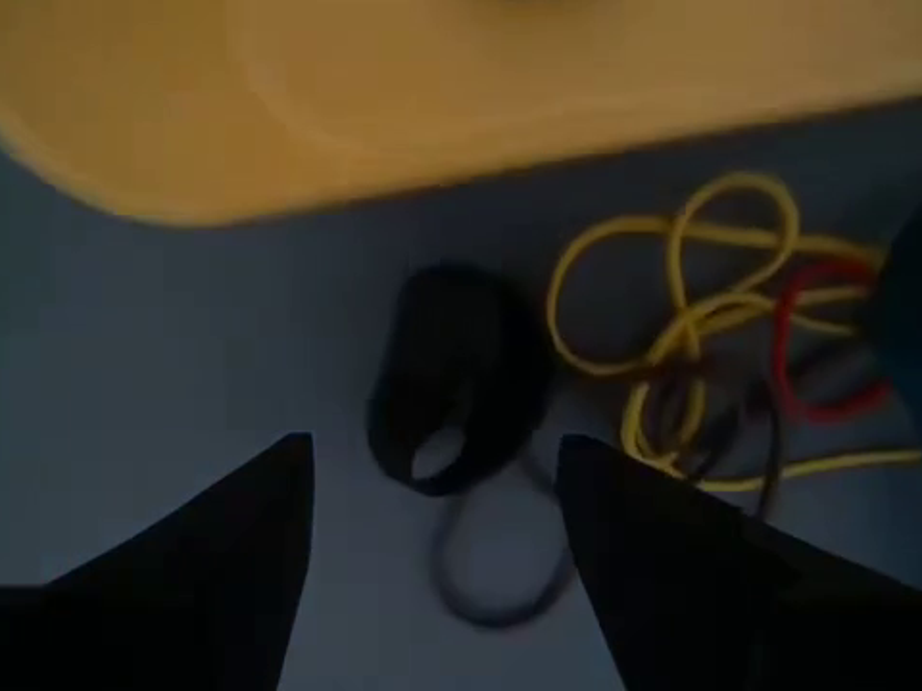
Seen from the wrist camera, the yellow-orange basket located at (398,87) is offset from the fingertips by 0.7 centimeters left.
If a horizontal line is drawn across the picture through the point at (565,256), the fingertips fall below it.
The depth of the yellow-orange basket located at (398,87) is 13.5 centimeters.
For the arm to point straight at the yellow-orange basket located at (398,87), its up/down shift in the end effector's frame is 6.1 centimeters up.
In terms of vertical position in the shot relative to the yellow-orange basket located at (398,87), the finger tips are further down.
